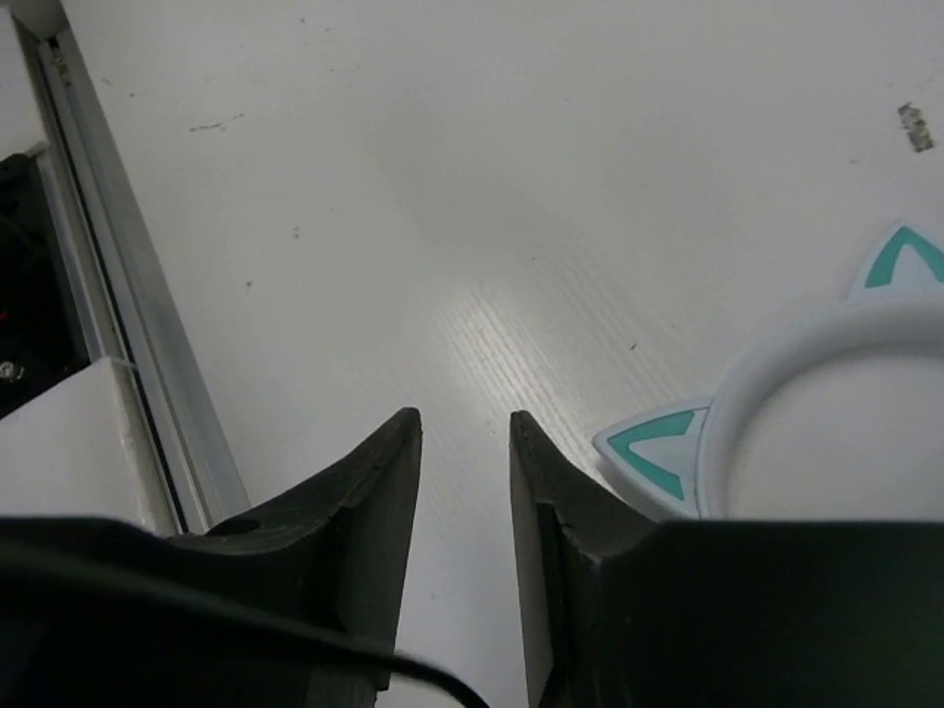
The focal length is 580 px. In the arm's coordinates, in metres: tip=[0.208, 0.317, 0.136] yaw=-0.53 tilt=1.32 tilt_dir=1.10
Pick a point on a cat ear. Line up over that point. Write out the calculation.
Cat ear: at (651, 449)
Going straight down, the gripper lands at: (527, 507)
Gap right in the picture ≈ 0.053 m
Gap up in the picture ≈ 0.016 m
Picture right, in the arm's axes = (cos(yaw), sin(yaw)) = (cos(-0.53), sin(-0.53)) = (0.863, -0.506)
Picture up, in the arm's axes = (-sin(yaw), cos(yaw)) = (0.506, 0.863)
Move = gap right × picture right + gap up × picture up = 0.053 × (0.863, -0.506) + 0.016 × (0.506, 0.863) = (0.054, -0.013) m
New position = tip + move = (0.208, 0.317) + (0.054, -0.013) = (0.262, 0.304) m
Length of the move = √(0.054² + (-0.013)²) = 0.056 m
Lined up before moving (within 0.02 m)? 0.056 ≥ 0.02, so no
